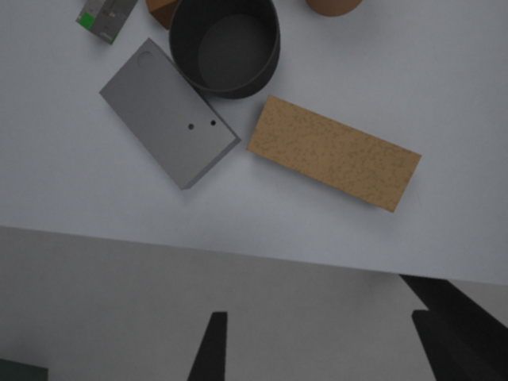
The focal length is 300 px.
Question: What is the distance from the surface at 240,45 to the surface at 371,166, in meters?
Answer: Approx. 0.200 m

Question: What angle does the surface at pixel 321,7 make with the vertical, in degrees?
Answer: Approx. 1°

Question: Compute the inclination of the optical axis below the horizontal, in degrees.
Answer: Approx. 79°

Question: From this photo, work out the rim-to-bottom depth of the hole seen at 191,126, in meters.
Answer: Approx. 0.010 m

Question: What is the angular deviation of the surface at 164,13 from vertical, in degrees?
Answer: Approx. 0°

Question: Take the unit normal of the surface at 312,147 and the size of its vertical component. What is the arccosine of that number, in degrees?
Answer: Approx. 0°

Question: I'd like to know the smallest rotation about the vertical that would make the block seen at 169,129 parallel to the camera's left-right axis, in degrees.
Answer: Approx. 48°

